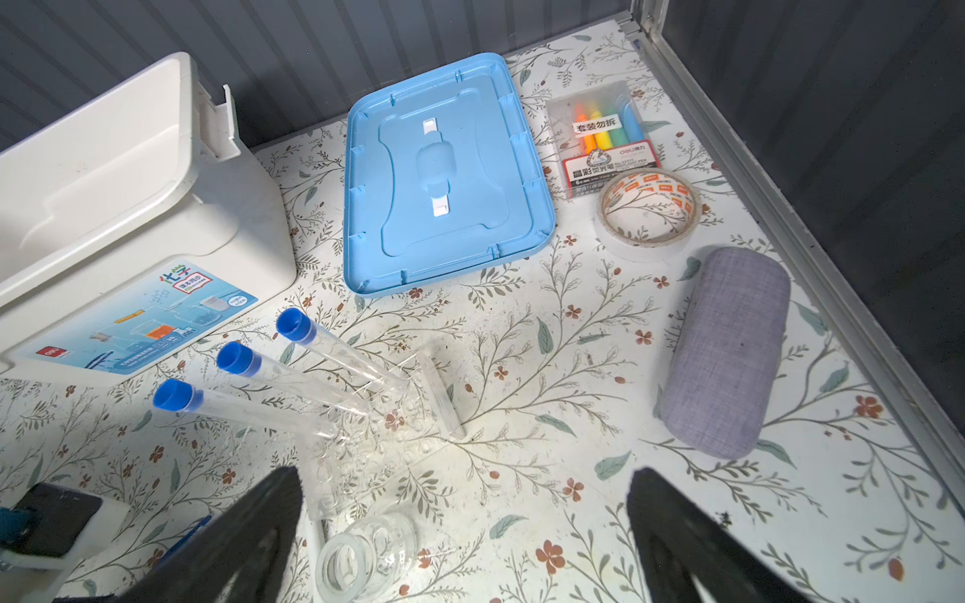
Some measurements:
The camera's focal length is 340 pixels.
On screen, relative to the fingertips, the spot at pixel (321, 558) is lower.
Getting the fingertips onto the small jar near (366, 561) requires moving 2.4 inches left, 5.8 inches down and 2.3 inches forward.
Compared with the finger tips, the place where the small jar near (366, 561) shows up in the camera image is lower.
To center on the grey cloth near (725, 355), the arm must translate right.
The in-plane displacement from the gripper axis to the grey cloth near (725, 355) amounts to 7.4 inches right and 2.3 inches down.
